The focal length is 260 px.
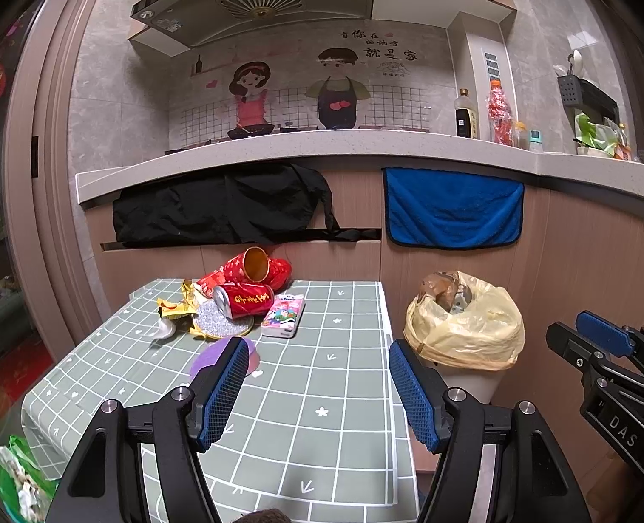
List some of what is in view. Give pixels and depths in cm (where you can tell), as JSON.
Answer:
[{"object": "yellow bag", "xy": [466, 321], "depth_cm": 37.7}, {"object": "counter", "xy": [359, 145], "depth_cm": 48.1}, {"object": "blue towel", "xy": [453, 206], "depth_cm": 51.2}, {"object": "green bag", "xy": [15, 482]}, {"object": "black cloth", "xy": [219, 206], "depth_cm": 55.3}, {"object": "red can", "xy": [245, 300], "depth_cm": 41.3}]

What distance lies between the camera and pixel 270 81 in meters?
0.944

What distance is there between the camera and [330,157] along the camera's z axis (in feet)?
1.695

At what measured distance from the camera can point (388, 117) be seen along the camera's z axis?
3.150 ft

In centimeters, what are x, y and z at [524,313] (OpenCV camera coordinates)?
(54.6, 13.2, 53.6)

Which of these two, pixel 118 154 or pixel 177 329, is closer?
pixel 177 329

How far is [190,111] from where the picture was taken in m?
1.006

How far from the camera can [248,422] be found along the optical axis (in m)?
0.247

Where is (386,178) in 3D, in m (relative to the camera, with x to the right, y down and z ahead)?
(0.132, -0.172, 0.510)

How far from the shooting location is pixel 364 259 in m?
0.583

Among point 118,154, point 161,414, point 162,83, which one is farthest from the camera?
point 162,83

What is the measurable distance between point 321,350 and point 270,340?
0.284ft

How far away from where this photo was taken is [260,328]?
43.4 centimetres

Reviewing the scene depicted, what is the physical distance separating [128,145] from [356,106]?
3.201 ft

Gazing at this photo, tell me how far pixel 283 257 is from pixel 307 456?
0.451 metres

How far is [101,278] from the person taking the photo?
69.0cm

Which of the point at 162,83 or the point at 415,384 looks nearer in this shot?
the point at 415,384

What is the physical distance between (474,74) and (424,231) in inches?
30.06
